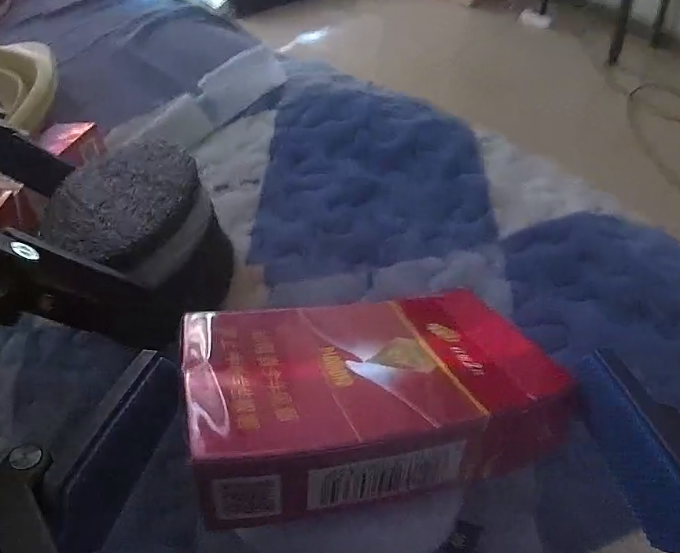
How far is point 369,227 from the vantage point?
0.200 m

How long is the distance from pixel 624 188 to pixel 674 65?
819mm

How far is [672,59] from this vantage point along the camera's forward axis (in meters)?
1.311

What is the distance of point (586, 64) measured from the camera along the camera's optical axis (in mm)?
1276

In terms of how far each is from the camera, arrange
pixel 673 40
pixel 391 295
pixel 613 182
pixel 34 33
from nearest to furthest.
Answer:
pixel 391 295 → pixel 34 33 → pixel 613 182 → pixel 673 40

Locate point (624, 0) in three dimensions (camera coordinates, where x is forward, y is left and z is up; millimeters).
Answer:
(1100, -840, 795)

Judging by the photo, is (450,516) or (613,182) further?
(613,182)

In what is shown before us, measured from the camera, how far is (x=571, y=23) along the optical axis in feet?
4.826

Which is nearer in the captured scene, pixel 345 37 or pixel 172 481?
pixel 172 481

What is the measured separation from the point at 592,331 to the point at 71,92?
1.246 feet

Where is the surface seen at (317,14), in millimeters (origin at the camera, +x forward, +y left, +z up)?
(1574, 93, 926)

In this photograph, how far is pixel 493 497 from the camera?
0.127 meters

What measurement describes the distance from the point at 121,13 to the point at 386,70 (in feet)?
3.221

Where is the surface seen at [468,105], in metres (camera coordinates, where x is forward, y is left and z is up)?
(1.149, -0.322, 0.424)

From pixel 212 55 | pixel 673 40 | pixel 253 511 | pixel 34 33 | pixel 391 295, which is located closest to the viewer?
pixel 253 511

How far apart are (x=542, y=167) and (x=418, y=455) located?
0.160m

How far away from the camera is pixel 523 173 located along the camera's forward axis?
0.675 feet

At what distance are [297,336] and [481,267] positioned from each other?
89 mm

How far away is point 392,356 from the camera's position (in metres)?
0.112

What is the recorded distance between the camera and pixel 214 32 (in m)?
0.355

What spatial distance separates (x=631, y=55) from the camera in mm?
1323

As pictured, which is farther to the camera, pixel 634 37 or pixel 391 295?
pixel 634 37

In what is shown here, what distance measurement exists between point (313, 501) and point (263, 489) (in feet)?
0.038
